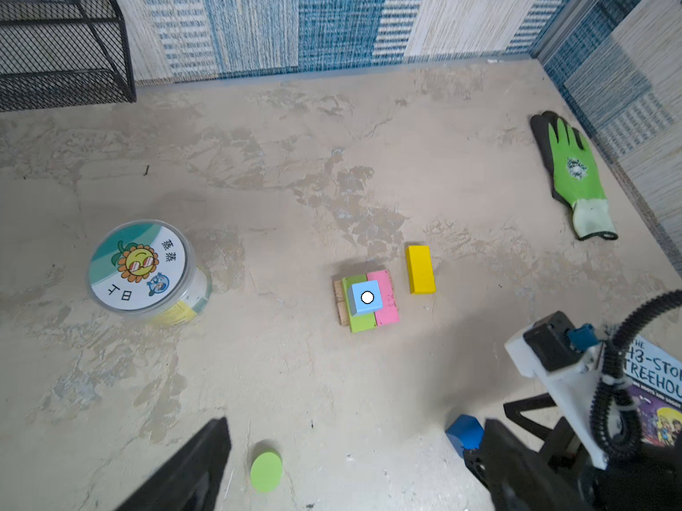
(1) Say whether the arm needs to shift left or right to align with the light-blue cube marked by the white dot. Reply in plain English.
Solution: I'd say right.
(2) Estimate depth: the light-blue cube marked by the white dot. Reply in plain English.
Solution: The depth is 32.4 cm.
